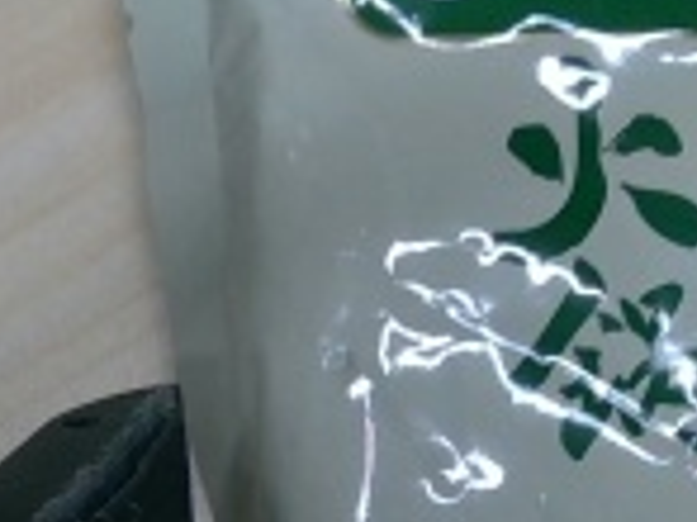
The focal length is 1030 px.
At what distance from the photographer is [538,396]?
0.104 metres

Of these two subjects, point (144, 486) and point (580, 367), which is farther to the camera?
point (580, 367)

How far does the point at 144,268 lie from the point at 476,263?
0.041m

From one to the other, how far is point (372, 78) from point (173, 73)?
2.6 cm

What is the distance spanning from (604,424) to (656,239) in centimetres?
2.2

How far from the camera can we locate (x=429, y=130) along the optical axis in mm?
120

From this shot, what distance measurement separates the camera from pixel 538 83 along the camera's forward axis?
12.0 centimetres

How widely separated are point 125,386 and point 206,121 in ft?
0.110

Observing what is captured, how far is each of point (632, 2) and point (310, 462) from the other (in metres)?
0.066

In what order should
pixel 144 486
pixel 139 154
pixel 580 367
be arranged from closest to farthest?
pixel 144 486
pixel 580 367
pixel 139 154

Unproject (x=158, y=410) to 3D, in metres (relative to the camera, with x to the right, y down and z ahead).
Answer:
(-0.016, 0.013, 0.089)

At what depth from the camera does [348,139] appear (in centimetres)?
12.2

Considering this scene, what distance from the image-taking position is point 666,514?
0.096 m

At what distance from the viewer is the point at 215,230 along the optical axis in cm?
12.3

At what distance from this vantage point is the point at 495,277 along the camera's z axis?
11.1 centimetres

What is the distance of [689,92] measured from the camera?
0.385 feet

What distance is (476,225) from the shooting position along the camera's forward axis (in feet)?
0.373

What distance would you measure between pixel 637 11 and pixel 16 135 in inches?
3.05

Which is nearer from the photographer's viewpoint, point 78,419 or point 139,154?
point 78,419

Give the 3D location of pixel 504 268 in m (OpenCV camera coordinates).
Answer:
(0.017, 0.001, 0.111)

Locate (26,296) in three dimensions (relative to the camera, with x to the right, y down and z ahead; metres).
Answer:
(-0.037, 0.005, 0.127)

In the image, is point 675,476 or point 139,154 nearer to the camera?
point 675,476

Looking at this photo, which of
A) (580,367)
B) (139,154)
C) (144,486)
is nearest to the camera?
(144,486)
